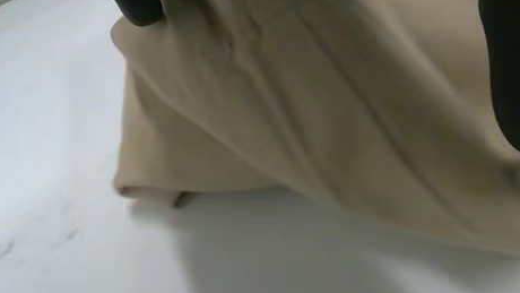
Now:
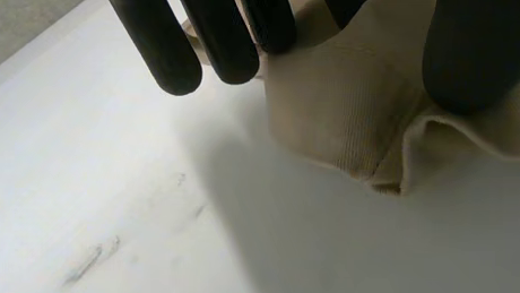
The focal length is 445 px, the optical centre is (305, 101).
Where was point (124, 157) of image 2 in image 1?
[32, 176]
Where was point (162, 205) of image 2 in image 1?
[49, 223]
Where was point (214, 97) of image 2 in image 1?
[109, 142]
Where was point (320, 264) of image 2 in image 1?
[133, 286]
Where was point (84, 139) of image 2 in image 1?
[3, 149]
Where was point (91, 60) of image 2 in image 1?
[25, 67]
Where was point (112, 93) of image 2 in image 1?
[36, 110]
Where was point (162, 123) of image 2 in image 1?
[66, 154]
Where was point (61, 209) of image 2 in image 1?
out of view
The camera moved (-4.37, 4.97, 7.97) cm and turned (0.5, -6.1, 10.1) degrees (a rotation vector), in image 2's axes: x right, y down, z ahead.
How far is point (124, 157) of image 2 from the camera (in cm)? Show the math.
Match in image 1: (32, 176)
Lens distortion: small
Corrected for the turn = (32, 176) rotated by (-0.5, 6.1, -10.1) degrees = (109, 216)
Disparity in y = 216 - 157 = 59 px
Pixels from centre = 216 - 101 = 115 px
Depth = (focal length · move down - pixels from centre · move ahead) / disparity = (445 · 4.97 - 115 · 7.97) / 59 = (2211.65 - 916.55) / 59 = 1295.1 / 59 = 22.0 cm
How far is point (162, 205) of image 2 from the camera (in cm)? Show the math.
Match in image 1: (49, 223)
Lens distortion: small
Corrected for the turn = (49, 223) rotated by (-0.5, 6.1, -10.1) degrees = (132, 258)
Disparity in y = 258 - 205 = 53 px
Pixels from centre = 258 - 101 = 157 px
Depth = (focal length · move down - pixels from centre · move ahead) / disparity = (445 · 4.97 - 157 · 7.97) / 53 = (2211.65 - 1251.29) / 53 = 960.36 / 53 = 18.1 cm
